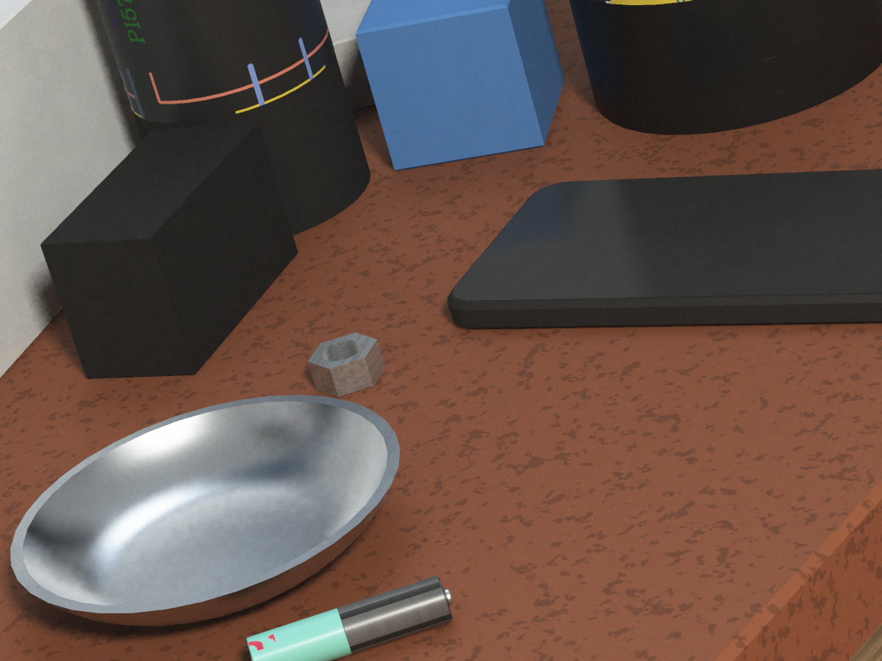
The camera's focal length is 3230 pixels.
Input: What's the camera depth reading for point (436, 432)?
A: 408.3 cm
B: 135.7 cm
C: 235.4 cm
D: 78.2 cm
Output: D
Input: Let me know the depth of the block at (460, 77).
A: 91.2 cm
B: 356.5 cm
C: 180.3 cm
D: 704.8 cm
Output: A
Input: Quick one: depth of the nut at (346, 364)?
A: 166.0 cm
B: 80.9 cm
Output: B
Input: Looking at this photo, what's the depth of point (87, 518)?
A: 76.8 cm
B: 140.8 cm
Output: A
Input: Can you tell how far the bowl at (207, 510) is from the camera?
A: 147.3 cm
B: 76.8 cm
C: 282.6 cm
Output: B
